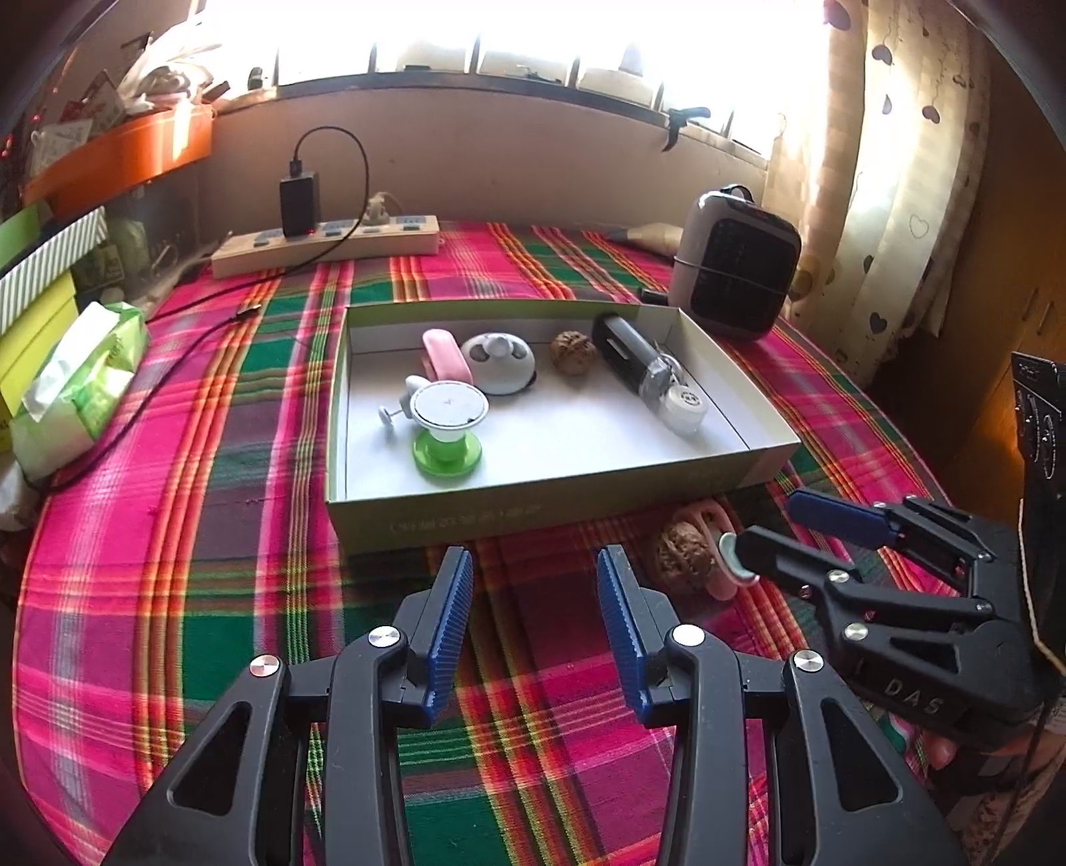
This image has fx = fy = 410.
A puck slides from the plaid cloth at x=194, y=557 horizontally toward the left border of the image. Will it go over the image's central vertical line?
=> no
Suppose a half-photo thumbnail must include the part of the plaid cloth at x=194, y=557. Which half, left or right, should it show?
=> left
